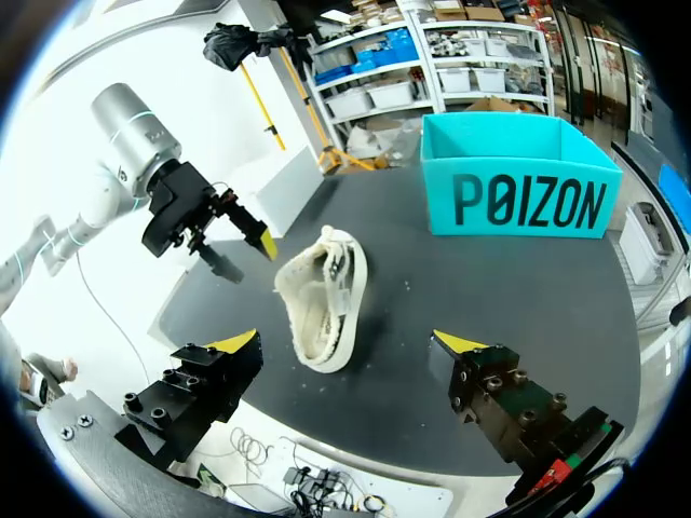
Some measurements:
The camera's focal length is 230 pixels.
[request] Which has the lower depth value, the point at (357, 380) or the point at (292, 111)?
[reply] The point at (357, 380).
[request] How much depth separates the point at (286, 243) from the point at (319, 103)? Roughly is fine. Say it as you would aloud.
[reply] One thousand four hundred fifty-nine millimetres.
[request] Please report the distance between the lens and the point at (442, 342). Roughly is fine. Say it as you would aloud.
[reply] Ninety-three millimetres.
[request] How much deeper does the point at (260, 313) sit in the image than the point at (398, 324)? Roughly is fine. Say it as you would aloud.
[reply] One hundred eight millimetres.
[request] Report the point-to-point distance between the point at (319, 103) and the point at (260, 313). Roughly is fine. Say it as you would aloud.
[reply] Two thousand three hundred sixty-two millimetres.
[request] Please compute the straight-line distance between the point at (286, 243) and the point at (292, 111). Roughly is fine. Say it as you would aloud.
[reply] Two thousand thirteen millimetres.
